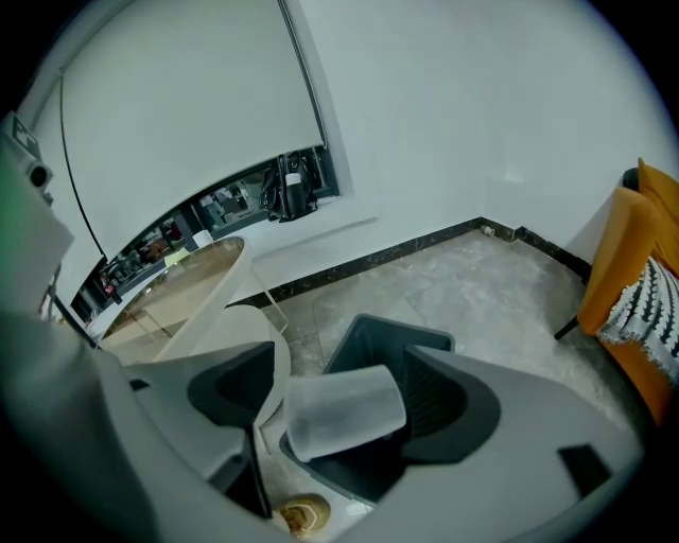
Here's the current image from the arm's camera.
What's the camera depth reading for the bin at (373, 342)?

0.311 meters

Can you tell me which is farther away, the spot at pixel (289, 228) or the spot at pixel (344, 273)?

the spot at pixel (344, 273)

Quick one: the spot at pixel (248, 179) nearer the lens than the spot at pixel (250, 146)? (Y/N)

N

Checking: how far is the spot at pixel (393, 202) from my camera right now?

0.708 meters

Does the spot at pixel (315, 316) fall at a range of less than 0.5 meters from the camera? (Y/N)

N

